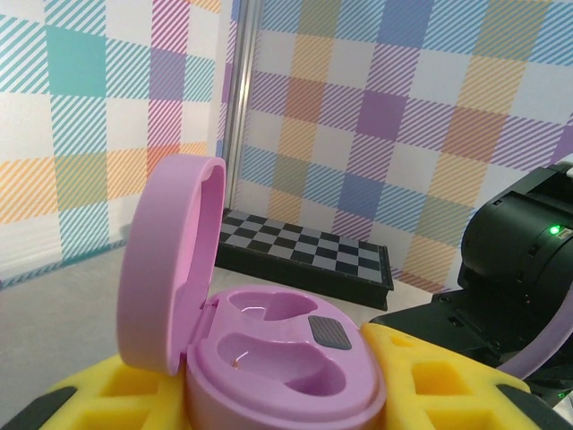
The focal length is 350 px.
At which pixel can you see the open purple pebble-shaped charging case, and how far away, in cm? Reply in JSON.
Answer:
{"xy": [269, 354], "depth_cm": 7.3}

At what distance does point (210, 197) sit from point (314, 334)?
4.5 cm

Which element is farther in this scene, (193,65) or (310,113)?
(310,113)

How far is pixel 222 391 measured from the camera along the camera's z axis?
0.06 meters

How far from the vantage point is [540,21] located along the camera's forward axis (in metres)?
0.57

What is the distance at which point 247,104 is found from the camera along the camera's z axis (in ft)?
2.79

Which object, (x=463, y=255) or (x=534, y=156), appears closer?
(x=463, y=255)

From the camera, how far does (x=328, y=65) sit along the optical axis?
74.3 cm

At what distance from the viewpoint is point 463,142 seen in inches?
25.96

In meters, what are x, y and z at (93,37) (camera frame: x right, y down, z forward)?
(-0.278, -0.265, 0.515)

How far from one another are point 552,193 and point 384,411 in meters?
0.18

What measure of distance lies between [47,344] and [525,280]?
46.7 centimetres

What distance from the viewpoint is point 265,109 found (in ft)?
2.75

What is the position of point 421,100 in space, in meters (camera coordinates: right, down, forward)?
(0.271, -0.223, 0.677)

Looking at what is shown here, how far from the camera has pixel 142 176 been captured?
678 millimetres

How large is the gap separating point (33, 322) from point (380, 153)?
25.69 inches

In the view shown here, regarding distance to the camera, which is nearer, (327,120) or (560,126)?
(560,126)

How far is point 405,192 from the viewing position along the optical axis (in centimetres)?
73.0
